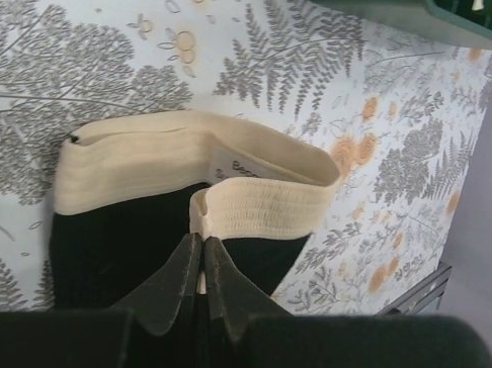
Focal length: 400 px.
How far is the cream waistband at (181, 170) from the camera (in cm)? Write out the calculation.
Real size ≈ 13.0 cm
Endpoints: (61, 151), (334, 195)
Size in the image = √((334 − 61)² + (195 − 151)²) = 277 px
Distance from the camera = focal length × real size / size in the image = 400 × 13.0 / 277 = 18.8 cm
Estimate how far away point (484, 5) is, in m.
0.293
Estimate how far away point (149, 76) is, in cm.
19.8
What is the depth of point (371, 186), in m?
0.399
